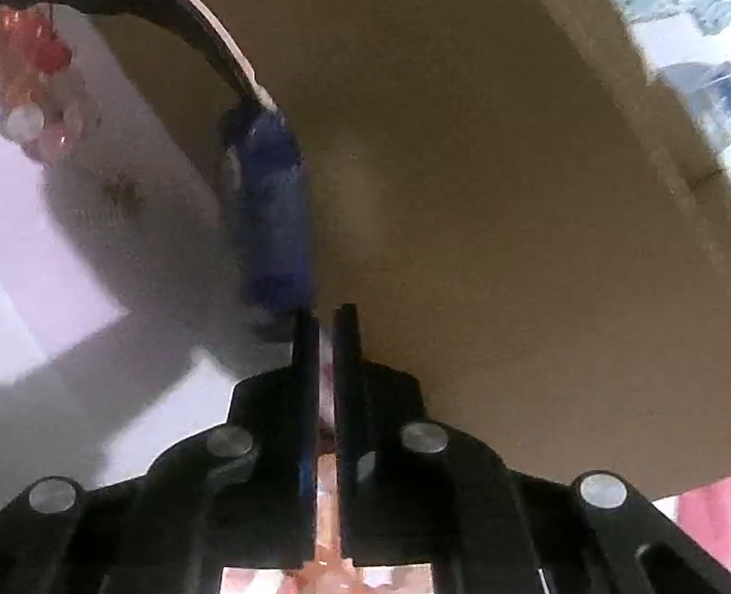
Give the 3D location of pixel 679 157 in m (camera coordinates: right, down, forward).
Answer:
(0.188, -0.074, 0.297)

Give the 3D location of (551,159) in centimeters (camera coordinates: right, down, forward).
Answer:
(4.1, -2.9, 11.9)

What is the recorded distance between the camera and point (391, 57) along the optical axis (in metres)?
0.124

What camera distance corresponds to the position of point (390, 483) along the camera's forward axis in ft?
0.268

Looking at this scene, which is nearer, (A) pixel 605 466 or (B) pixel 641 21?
(A) pixel 605 466

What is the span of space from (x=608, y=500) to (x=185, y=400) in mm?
111

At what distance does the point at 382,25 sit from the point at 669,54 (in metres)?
2.037

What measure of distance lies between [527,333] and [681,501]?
268 mm

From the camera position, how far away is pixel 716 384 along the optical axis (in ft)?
0.425

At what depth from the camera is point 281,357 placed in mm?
175

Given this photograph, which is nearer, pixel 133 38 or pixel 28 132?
pixel 28 132

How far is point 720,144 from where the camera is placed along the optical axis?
5.234ft

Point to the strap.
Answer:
(224, 44)

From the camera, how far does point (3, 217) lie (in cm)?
12.6

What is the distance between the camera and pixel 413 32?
0.118 meters

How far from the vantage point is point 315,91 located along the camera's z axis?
138mm

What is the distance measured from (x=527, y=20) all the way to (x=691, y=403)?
4.22 inches

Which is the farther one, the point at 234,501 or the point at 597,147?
the point at 597,147
